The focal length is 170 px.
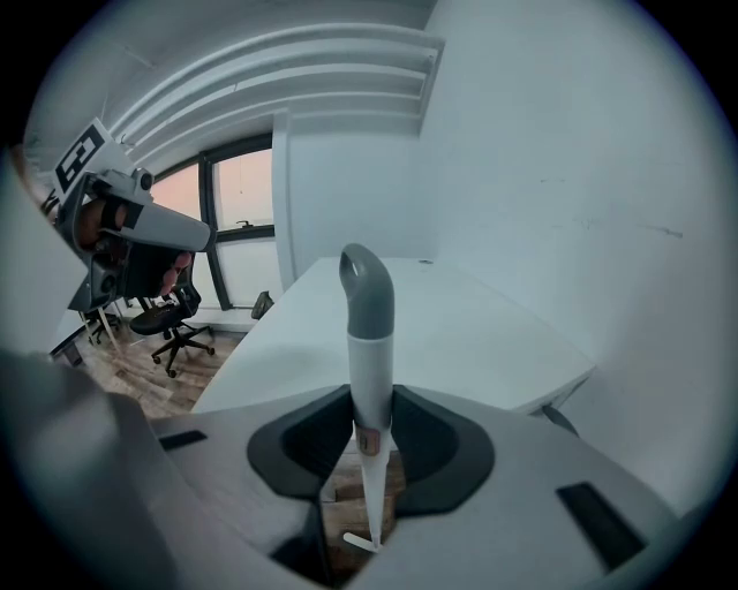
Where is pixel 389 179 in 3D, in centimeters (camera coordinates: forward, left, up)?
(108.5, -12.5, 84.2)

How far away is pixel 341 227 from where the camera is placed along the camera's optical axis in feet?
4.01

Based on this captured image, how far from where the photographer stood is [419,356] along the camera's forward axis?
236mm

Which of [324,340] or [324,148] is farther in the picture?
[324,148]

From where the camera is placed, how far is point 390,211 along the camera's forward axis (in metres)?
1.18

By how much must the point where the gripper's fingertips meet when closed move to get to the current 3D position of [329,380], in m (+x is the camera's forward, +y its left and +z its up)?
(0.088, 0.044, -0.046)

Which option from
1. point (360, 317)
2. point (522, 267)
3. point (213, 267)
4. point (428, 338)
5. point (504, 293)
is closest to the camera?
point (360, 317)

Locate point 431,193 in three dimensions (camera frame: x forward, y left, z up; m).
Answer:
(0.866, -0.340, 0.596)

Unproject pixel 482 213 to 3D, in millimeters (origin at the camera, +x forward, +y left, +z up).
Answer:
(493, -372, 285)

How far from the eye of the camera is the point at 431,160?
81.4 cm

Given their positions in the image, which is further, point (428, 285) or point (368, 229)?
point (368, 229)

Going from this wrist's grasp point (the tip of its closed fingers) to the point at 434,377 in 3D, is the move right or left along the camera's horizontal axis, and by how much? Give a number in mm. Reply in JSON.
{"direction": "right", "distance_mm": 85}

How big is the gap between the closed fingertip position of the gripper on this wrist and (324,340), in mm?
172

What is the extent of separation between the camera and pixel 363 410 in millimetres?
94

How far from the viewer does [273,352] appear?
23.5cm

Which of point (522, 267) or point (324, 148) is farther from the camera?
point (324, 148)

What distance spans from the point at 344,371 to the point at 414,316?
18.4 centimetres

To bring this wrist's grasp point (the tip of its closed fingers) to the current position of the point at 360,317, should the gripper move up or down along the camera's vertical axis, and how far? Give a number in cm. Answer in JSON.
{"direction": "up", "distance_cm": 4.4}

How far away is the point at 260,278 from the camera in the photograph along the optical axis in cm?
159.3

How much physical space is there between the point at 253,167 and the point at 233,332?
164.2cm

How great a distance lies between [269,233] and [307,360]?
1610mm

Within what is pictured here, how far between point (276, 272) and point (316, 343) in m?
1.59

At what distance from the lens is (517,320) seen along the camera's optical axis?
31.0cm

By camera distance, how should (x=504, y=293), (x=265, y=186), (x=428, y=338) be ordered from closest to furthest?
(x=428, y=338)
(x=504, y=293)
(x=265, y=186)

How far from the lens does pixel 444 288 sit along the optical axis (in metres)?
0.48

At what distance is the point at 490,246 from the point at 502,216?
0.10 m

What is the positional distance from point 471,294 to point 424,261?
410 mm
